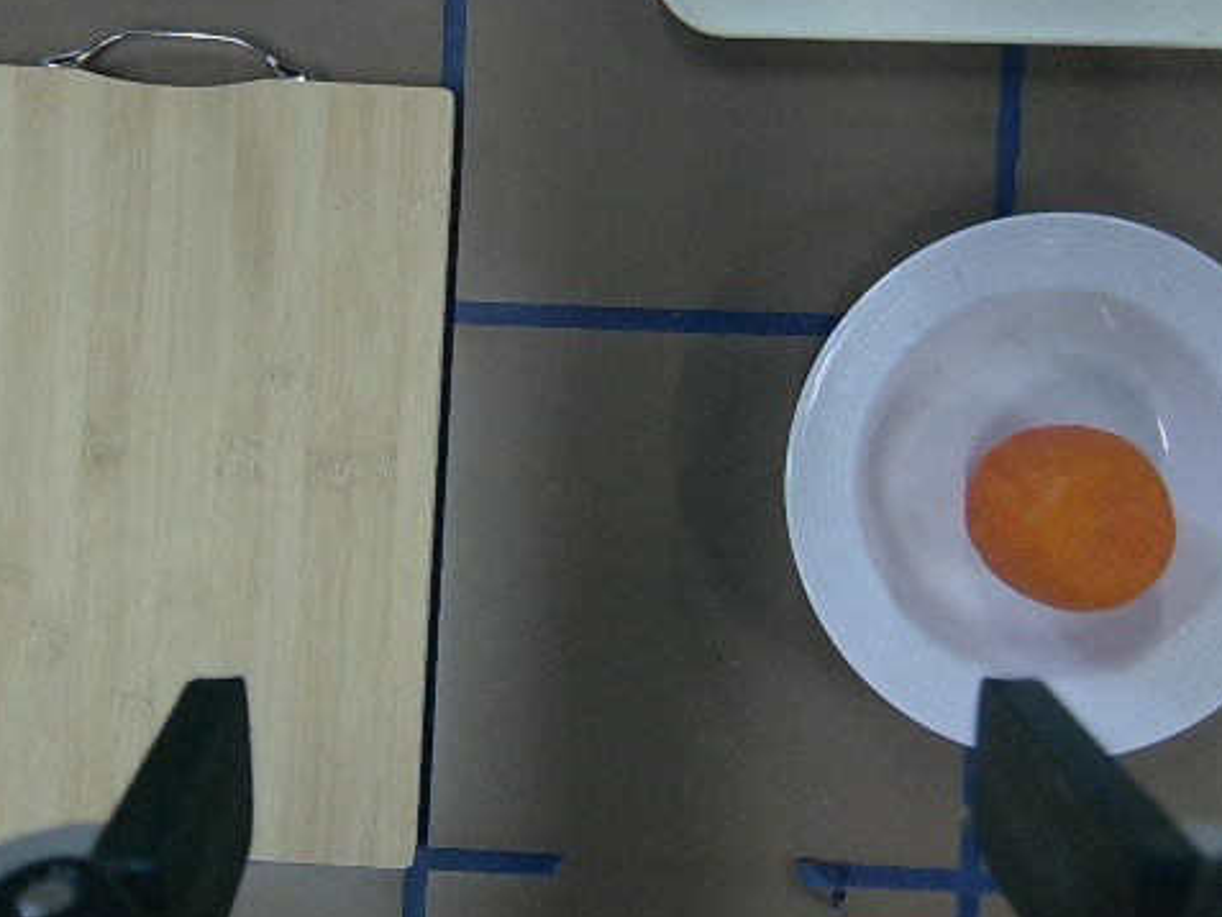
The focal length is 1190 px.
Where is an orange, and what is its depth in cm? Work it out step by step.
Location: (1069, 505)
Edge pixels: (1070, 426), (1070, 608)
Size in pixels = 608 - 426 = 182 px
Real size ≈ 7.0 cm
Distance = focal length * real size / size in pixels = 1190 * 7.0 / 182 = 45.8 cm
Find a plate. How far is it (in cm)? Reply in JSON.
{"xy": [1033, 318], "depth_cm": 49.5}
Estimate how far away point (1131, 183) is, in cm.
51.4
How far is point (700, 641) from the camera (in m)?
0.517
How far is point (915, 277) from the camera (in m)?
0.482
